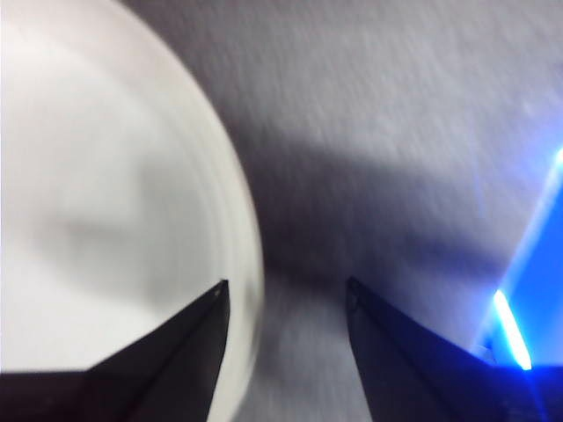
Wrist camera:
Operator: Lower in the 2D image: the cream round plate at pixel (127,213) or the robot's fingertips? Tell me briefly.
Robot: The robot's fingertips are lower in the 2D image.
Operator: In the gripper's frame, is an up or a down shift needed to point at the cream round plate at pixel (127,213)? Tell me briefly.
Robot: You'd move up.
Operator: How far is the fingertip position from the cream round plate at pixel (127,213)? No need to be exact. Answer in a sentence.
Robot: Measured from the fingertips, the cream round plate at pixel (127,213) is 0.06 m away.
